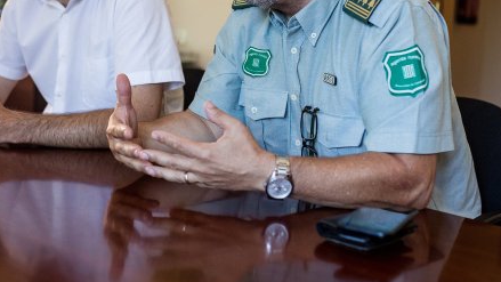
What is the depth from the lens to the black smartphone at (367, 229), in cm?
99.4
